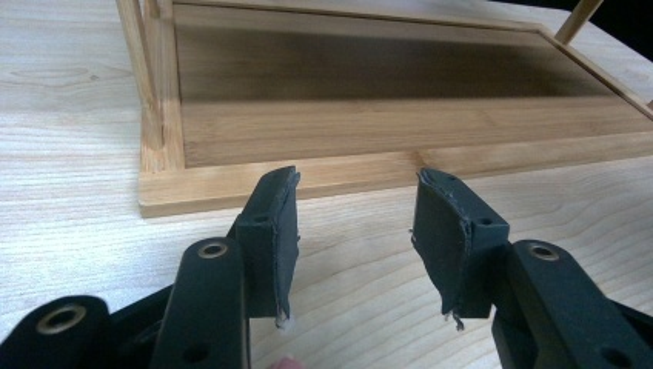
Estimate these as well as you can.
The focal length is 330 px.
quick q: the spot at (405, 297) farther from cam than the spot at (83, 277)? (yes/no)
yes
quick q: the spot at (550, 103) farther from cam than the spot at (242, 46)? (yes/no)
yes
quick q: the spot at (57, 45) farther from cam than the spot at (341, 200)? (yes/no)
yes
From the spot at (57, 45), how far is the spot at (83, 277)?
175 mm
